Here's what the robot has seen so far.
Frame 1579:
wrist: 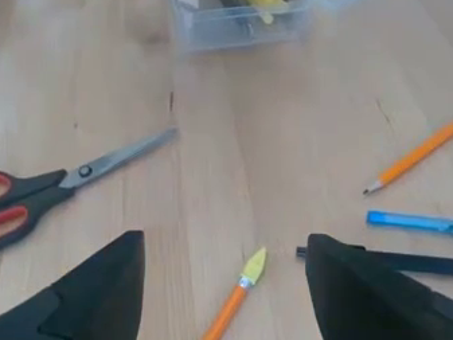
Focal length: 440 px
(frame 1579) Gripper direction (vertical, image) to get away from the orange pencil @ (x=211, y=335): up.
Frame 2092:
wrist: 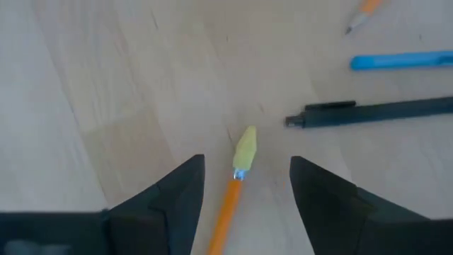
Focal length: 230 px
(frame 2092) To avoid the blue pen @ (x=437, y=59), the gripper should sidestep left.
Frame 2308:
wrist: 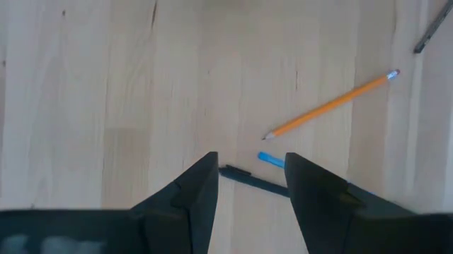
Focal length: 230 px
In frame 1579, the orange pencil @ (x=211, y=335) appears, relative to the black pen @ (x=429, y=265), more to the left.
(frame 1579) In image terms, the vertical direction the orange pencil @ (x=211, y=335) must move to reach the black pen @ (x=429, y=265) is up.
